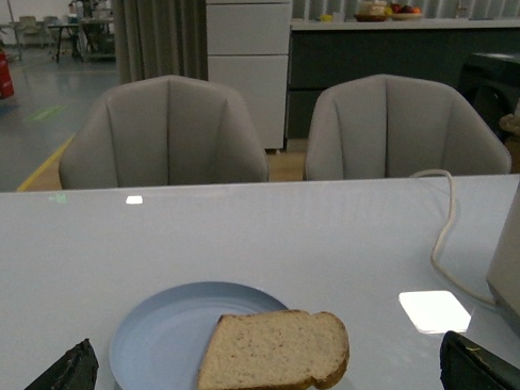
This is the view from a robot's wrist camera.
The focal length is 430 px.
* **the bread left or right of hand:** Right
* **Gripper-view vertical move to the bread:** Down
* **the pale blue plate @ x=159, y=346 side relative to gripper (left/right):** Left
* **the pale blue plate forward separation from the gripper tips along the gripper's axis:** 0.261m
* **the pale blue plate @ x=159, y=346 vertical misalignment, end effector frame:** Down by 0.249m
